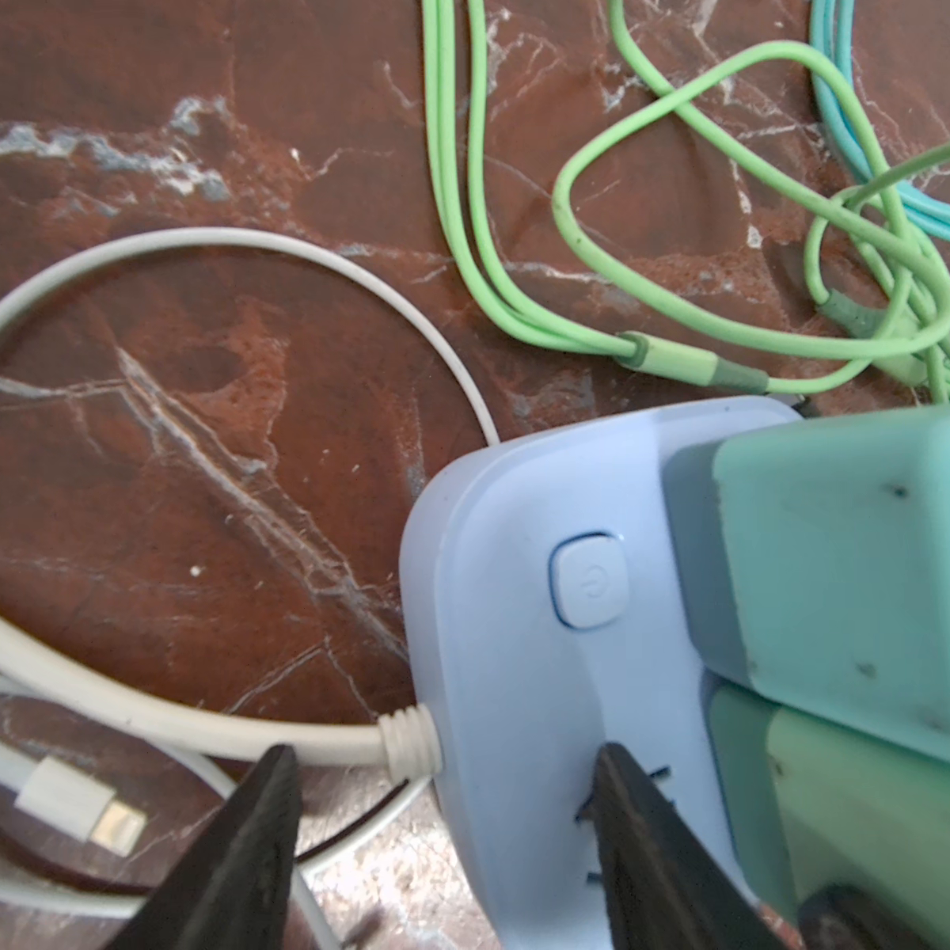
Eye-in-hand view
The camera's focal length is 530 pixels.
Input: If a person described the teal plug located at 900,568 as being to the left of the power button located at 588,568 here, did they make an error?
Output: yes
Input: From the camera's view, can you rule out the power button located at 588,568 being to the right of the teal plug?
Output: yes
